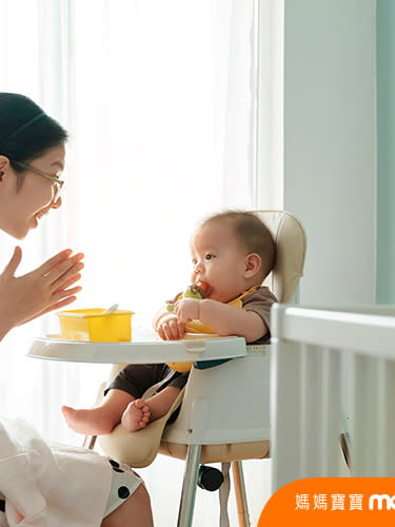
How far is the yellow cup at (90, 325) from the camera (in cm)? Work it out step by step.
Edge pixels: (59, 325), (131, 325)
Real size ~ 13.4 cm
Apparent size = 131 - 59 = 72 px
Focal length ~ 710 px
Depth = focal length * real size / apparent size = 710 * 13.4 / 72 = 132.1 cm
